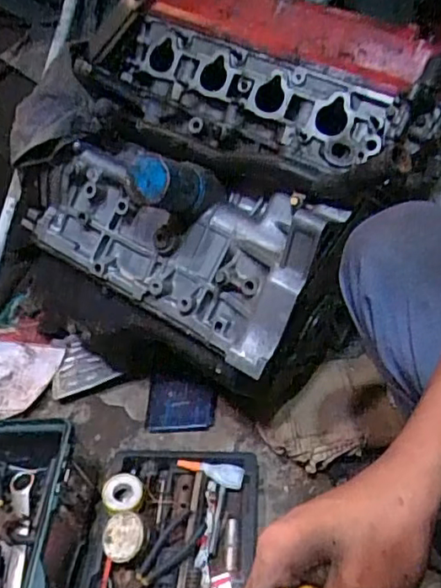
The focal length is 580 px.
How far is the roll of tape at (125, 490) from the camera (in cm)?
80.9
